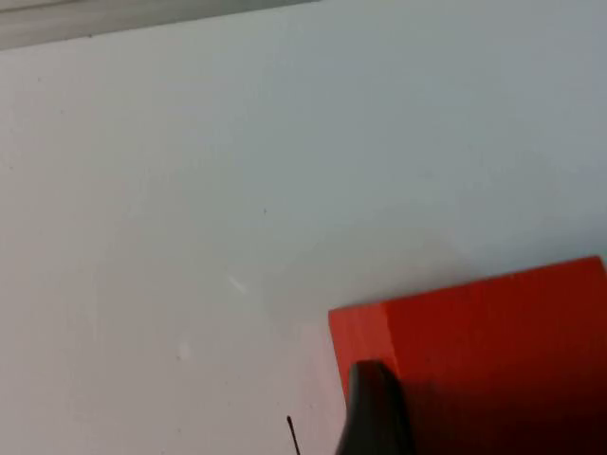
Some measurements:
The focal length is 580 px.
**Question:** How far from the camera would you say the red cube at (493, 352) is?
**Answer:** 0.11 m

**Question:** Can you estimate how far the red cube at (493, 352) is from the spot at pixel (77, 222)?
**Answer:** 0.11 m

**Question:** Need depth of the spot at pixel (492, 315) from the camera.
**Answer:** 0.11 m

